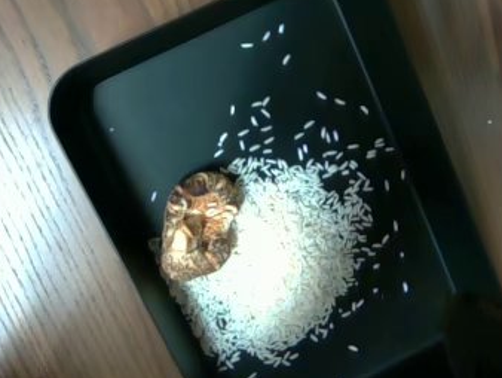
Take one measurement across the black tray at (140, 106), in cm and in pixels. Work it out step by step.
Real size ≈ 19.5 cm
Edges: (138, 291), (444, 150)
Size in the image = √((444 − 138)² + (291 − 150)²) = 337 px
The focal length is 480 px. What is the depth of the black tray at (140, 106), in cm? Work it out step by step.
Depth = focal length × real size / size in the image = 480 × 19.5 / 337 = 27.8 cm
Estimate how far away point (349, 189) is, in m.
0.30
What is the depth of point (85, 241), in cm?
29.3
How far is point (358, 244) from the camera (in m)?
0.31
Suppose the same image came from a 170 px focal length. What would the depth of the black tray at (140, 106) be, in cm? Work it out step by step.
Depth = focal length × real size / size in the image = 170 × 19.5 / 337 = 9.8 cm
